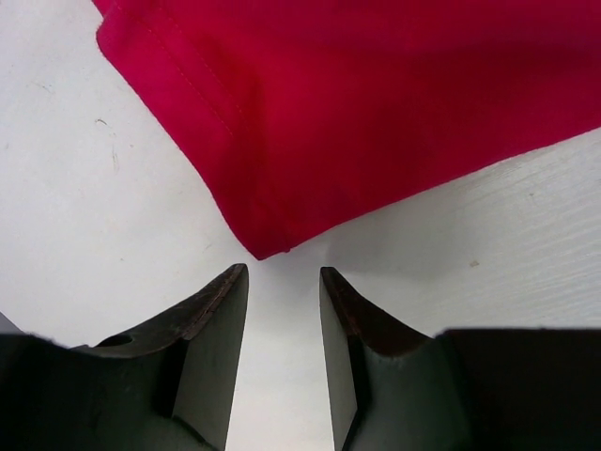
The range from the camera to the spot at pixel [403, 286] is 5.9 in.
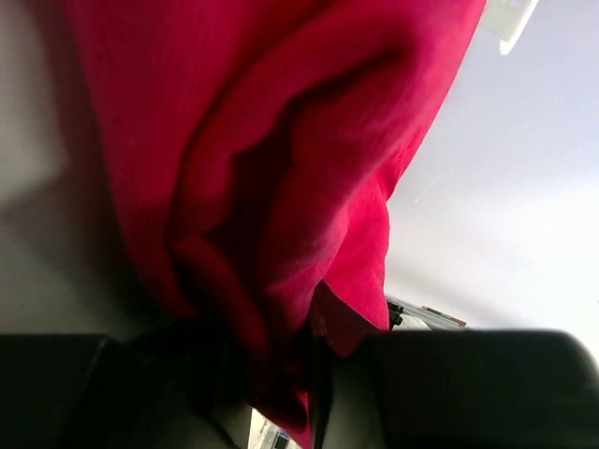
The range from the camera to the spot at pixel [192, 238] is 3.3 in.
